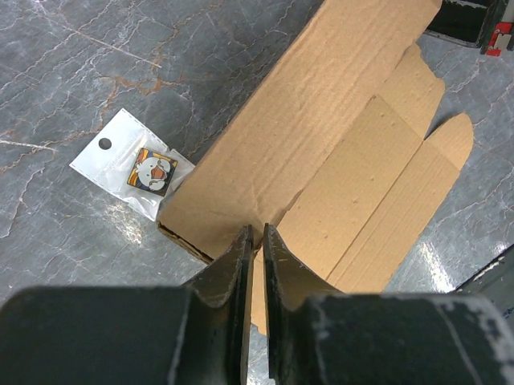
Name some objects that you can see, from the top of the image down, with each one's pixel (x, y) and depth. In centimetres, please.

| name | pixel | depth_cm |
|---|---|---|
| pin in plastic packaging | [125, 159] | 21.5 |
| brown cardboard box | [396, 185] | 27.2 |

